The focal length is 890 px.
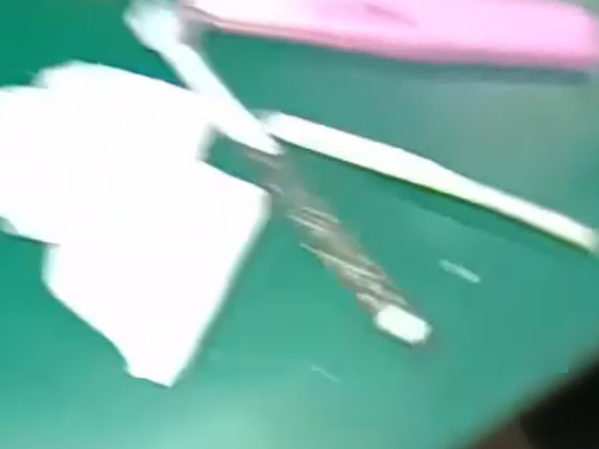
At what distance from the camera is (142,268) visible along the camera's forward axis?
1.131 ft

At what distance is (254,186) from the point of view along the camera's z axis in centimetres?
35.5

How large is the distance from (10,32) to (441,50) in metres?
0.20

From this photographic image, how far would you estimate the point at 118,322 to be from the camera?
1.104ft

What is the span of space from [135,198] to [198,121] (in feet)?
0.14

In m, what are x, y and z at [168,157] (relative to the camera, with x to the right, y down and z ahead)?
(-0.053, -0.027, 0.361)

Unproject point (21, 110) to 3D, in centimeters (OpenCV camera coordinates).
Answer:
(-11.3, -4.6, 36.0)

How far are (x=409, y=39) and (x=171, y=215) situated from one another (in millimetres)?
135

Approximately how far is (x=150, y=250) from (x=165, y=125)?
0.06 meters

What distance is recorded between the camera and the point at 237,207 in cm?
35.1

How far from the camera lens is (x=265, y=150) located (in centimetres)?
36.3

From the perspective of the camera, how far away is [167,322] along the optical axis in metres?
0.34

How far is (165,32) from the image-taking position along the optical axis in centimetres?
39.0

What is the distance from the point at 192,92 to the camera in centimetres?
38.0

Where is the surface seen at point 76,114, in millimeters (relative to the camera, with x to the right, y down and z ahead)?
(-91, -45, 364)

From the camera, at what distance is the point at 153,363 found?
12.97 inches

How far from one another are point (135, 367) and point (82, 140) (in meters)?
0.10

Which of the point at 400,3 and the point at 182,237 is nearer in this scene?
the point at 182,237

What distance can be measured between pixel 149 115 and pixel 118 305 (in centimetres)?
8.2
